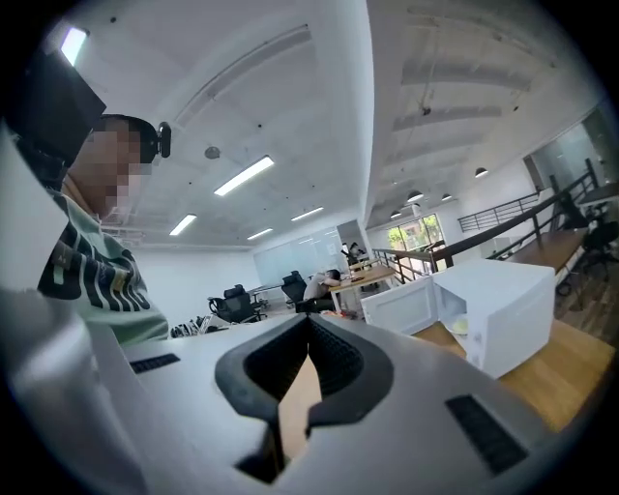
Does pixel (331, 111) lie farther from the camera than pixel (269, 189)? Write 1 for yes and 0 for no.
0
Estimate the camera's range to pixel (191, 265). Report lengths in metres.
about 3.98 m
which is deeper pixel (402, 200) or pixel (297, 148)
pixel (402, 200)
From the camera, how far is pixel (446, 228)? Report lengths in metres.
about 4.97 m
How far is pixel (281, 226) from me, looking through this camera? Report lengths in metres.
about 6.10 m
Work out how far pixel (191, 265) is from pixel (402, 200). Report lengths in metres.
about 8.51 m
